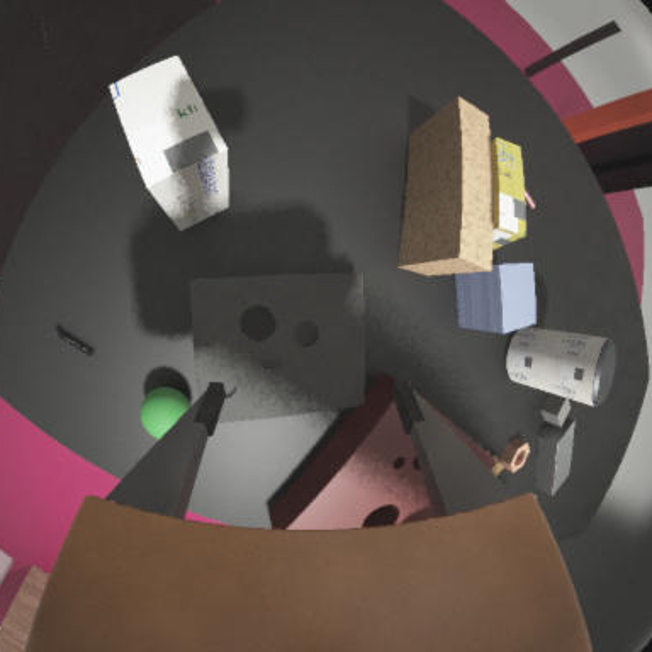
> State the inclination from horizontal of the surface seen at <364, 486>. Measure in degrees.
0
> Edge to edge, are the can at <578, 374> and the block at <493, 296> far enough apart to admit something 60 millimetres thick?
No
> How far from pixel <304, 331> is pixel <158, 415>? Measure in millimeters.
113
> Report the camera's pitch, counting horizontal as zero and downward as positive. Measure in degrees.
71
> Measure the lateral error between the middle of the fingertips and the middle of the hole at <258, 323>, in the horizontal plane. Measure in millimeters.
29
